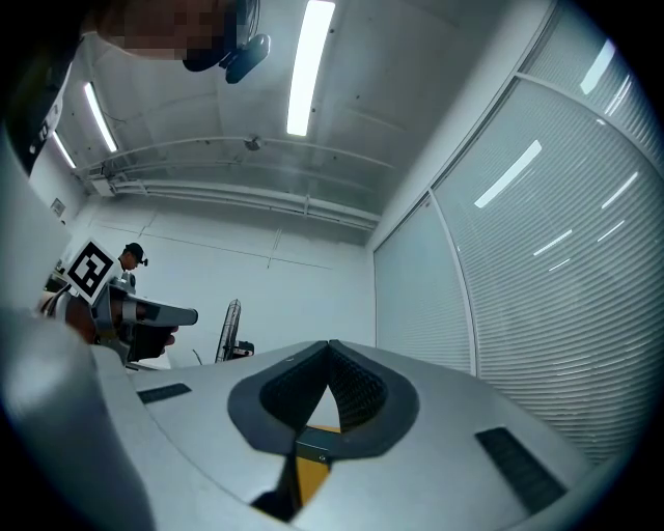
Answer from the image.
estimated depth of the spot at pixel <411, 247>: 133.5cm
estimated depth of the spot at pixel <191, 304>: 155.2cm
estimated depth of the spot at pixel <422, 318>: 102.8cm
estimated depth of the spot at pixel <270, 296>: 184.3cm
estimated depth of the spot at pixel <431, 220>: 112.4cm
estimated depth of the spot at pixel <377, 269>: 194.0cm
